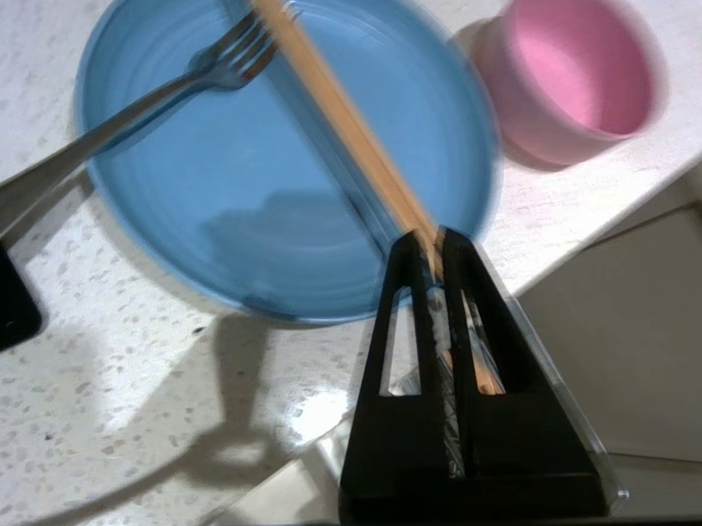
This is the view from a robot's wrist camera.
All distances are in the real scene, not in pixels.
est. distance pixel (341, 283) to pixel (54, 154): 14.3 centimeters
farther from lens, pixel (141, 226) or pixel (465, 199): pixel (465, 199)
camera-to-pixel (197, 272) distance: 22.5 centimeters
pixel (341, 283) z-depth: 24.7 centimeters
